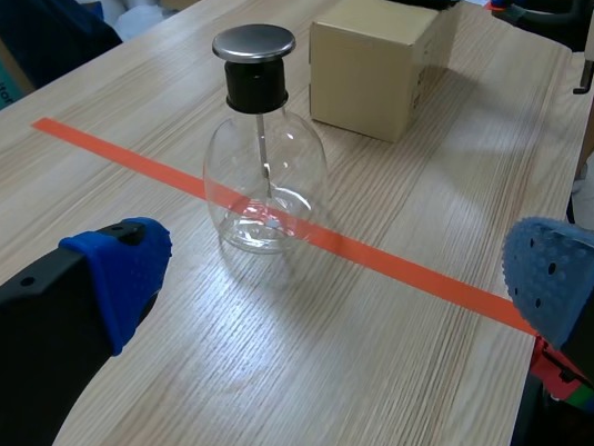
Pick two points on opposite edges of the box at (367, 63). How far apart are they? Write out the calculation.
True size ≈ 12.8 cm
Endpoints: (332, 124), (403, 4)
Apparent size = √((403 − 332)² + (124 − 4)²) = 139 px
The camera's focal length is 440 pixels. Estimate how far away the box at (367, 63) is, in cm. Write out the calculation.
Depth = focal length × true size / apparent size = 440 × 12.8 / 139 = 40.5 cm
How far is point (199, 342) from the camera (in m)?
0.293
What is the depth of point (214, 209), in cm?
32.3
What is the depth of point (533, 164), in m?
0.402
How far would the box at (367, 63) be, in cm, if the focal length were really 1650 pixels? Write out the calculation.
Depth = focal length × true size / apparent size = 1650 × 12.8 / 139 = 151.9 cm
